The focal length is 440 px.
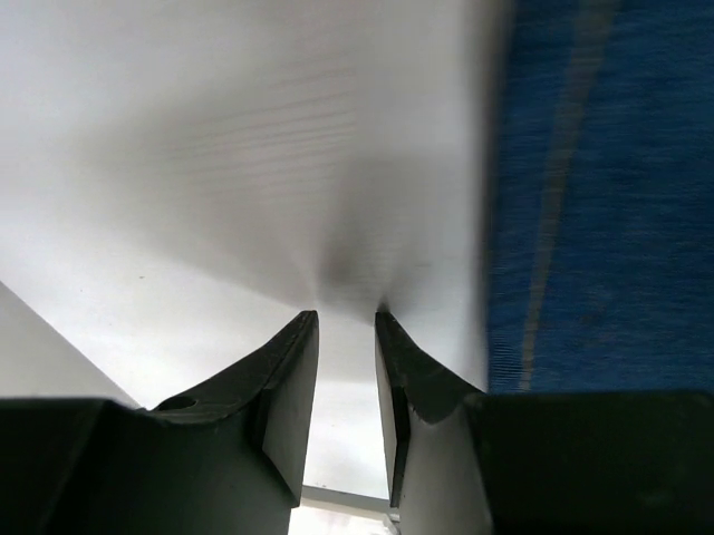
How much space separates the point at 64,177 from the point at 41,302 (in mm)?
97

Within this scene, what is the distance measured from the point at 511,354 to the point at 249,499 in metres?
0.102

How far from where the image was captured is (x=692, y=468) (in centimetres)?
3.0

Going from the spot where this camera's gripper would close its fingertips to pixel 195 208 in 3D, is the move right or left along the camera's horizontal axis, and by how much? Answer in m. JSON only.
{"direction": "left", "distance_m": 0.044}

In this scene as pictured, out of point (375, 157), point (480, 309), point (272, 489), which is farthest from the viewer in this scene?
point (480, 309)

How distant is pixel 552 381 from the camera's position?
0.151 m

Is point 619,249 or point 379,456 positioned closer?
point 619,249

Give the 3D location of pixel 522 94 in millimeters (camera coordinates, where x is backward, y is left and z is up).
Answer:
(-85, -32, 35)

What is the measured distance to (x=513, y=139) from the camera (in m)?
0.092

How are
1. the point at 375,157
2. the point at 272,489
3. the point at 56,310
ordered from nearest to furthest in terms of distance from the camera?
the point at 272,489 < the point at 375,157 < the point at 56,310

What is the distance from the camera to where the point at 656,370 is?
0.134 meters

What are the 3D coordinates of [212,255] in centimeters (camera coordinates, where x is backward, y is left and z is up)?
(-14.7, 5.0, 0.6)

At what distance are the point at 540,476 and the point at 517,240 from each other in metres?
0.088

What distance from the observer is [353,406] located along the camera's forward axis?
0.656 ft

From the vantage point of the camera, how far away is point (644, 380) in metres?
0.139

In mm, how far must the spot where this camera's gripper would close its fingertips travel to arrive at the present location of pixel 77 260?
109

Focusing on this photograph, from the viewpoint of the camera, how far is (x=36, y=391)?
0.261 metres

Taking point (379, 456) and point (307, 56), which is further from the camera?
point (379, 456)

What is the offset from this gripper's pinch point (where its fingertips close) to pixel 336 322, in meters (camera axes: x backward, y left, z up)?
(-0.007, 0.003, -0.001)

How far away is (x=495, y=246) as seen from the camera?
11.4cm

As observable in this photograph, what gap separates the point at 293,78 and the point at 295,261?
0.192 feet

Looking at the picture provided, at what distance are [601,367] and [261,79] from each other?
0.132 metres

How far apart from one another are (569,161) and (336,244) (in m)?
0.065

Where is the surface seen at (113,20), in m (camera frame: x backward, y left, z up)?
(-0.097, 0.055, 0.057)

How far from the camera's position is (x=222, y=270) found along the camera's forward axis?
15.1 cm

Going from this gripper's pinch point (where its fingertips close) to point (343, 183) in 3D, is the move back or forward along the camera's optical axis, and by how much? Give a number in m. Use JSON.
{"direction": "back", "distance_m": 0.037}

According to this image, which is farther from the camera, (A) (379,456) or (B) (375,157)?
(A) (379,456)
